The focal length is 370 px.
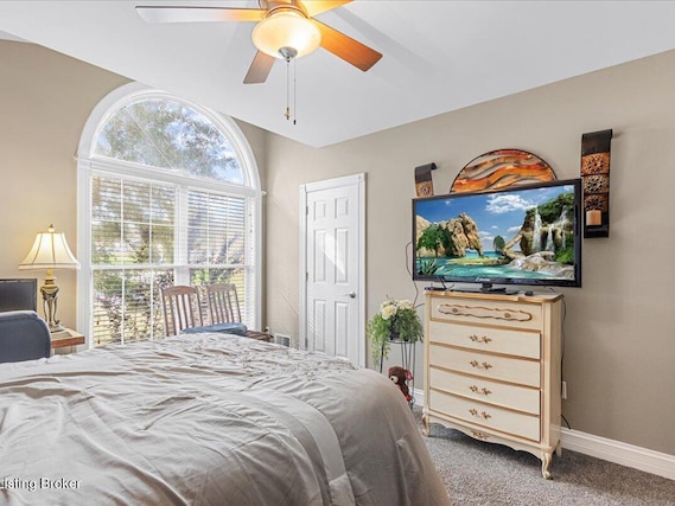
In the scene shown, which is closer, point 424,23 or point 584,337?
point 424,23

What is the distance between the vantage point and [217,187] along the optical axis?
440 centimetres

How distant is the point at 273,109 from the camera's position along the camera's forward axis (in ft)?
10.6

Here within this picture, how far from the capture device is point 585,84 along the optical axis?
8.74 feet

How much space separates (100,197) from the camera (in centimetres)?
347

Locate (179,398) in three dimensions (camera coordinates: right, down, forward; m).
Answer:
(-0.52, 0.48, 1.20)

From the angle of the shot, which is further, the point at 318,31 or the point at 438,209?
the point at 438,209

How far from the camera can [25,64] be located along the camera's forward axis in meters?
3.01

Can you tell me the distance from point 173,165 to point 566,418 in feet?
14.0

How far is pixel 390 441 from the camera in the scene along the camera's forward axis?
1.33 metres

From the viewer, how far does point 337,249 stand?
4.13 metres

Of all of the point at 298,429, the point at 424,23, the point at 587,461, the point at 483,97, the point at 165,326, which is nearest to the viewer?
the point at 298,429

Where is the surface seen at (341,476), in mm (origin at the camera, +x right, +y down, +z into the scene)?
(10, 667, 1105)

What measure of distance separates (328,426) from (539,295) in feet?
6.21

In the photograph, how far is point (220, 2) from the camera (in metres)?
1.99

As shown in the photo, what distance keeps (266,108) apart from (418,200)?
1.54 metres

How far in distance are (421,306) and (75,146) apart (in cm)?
346

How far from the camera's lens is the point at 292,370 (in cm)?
156

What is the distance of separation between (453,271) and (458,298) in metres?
0.40

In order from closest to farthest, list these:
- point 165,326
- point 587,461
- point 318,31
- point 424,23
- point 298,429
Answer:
point 298,429
point 318,31
point 424,23
point 587,461
point 165,326

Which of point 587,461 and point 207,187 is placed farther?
point 207,187

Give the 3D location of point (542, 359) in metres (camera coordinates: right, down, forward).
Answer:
(1.26, 0.66, 2.33)

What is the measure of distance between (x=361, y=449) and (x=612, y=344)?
2213 mm
